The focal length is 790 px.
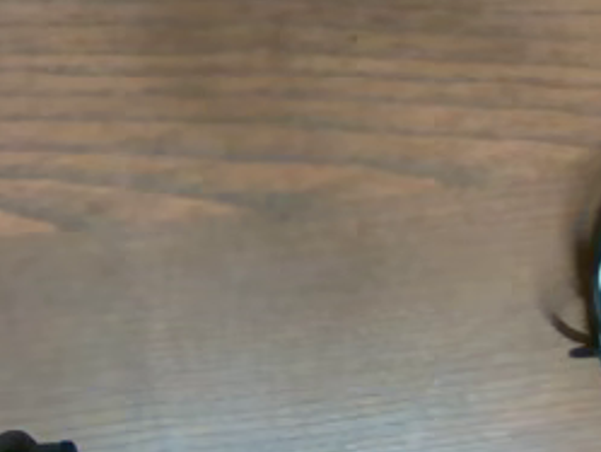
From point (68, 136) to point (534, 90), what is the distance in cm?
20.2

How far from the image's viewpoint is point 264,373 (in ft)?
1.107

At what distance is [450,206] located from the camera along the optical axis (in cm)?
34.3

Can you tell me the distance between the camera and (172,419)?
33.5 cm

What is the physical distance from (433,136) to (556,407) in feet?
0.435

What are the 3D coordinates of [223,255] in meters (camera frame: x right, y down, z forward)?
(-0.031, 0.012, 0.340)

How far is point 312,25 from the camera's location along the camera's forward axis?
1.142 ft

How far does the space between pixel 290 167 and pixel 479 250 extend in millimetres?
90

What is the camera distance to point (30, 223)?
340mm

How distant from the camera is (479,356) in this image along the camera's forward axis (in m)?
0.339

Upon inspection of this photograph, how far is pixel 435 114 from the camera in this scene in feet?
1.136

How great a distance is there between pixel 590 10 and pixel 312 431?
22.9 centimetres

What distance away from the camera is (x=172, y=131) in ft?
1.127

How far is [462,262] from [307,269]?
0.068m

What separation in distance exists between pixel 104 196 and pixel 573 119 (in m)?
0.208

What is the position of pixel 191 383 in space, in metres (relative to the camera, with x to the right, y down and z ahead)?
(-0.043, 0.064, 0.337)

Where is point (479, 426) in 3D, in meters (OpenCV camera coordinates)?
(0.078, 0.088, 0.337)

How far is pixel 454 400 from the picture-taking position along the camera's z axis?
13.30 inches
